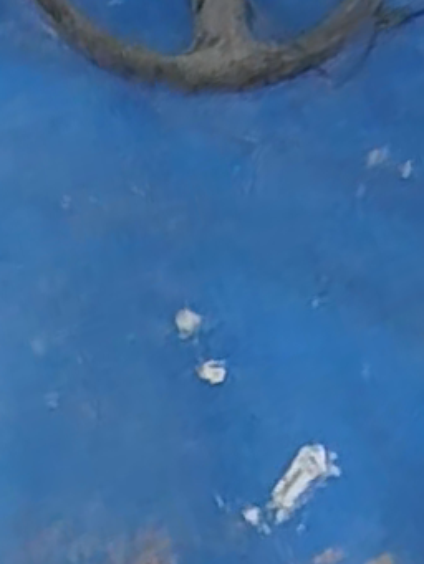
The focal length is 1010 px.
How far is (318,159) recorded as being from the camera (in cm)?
117.2

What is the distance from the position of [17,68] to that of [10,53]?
2.8 cm

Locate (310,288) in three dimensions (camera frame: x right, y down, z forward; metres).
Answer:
(0.108, 0.007, 1.124)

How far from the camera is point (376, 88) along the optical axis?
3.944 feet

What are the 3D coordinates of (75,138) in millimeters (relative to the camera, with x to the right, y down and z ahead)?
(-158, -166, 1157)

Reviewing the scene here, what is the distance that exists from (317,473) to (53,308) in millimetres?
335

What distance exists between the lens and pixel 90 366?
43.29 inches

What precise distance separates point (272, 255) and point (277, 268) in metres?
0.02

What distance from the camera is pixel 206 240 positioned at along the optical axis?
114.3 cm

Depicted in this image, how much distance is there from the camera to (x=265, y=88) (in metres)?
1.19

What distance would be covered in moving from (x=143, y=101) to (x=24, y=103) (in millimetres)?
139

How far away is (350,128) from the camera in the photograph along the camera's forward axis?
1182mm

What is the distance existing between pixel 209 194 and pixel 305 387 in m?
0.24

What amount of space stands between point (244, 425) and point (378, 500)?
0.513 ft

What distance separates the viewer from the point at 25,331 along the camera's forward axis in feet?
3.63

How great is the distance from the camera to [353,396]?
3.583 feet

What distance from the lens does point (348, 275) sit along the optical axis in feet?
3.71

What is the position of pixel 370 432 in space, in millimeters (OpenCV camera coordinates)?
(166, 158, 1081)
